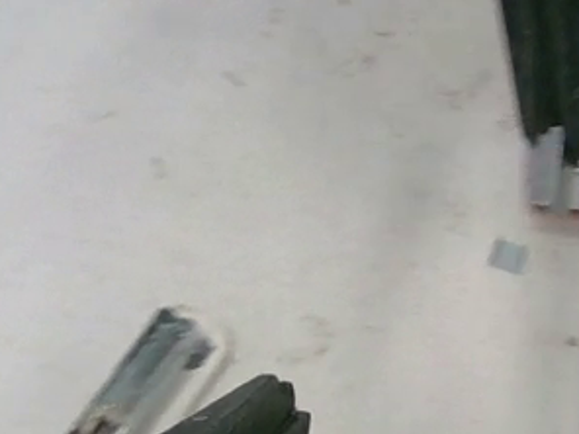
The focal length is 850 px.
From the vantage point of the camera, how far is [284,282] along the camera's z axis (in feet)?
1.231

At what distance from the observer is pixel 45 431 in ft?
1.153

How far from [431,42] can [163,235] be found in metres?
0.168

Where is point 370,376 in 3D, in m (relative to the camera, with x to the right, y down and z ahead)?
(0.033, 0.065, 0.347)

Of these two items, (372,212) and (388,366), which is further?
(372,212)

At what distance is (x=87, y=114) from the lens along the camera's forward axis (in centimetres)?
43.5

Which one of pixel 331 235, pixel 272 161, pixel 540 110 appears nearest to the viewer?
pixel 540 110

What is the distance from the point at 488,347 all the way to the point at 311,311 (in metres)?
0.076

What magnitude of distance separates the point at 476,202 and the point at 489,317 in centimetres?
6.0

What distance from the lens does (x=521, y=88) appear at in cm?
19.5

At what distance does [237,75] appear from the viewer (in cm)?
44.1

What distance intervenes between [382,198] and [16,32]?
203mm

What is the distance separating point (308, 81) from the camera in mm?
435

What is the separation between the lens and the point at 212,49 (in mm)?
452

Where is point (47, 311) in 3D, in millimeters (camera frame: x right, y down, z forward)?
(-96, 40, 380)

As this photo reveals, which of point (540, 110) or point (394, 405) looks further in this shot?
point (394, 405)

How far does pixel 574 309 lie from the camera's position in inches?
13.88

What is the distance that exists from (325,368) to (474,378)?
0.062 m

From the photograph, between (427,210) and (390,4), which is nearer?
(427,210)

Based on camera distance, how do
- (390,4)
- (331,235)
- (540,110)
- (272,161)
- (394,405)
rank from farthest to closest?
1. (390,4)
2. (272,161)
3. (331,235)
4. (394,405)
5. (540,110)

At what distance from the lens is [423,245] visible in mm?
378

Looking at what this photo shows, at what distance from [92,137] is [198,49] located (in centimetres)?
6.9

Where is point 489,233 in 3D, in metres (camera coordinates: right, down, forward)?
(0.091, 0.007, 0.378)
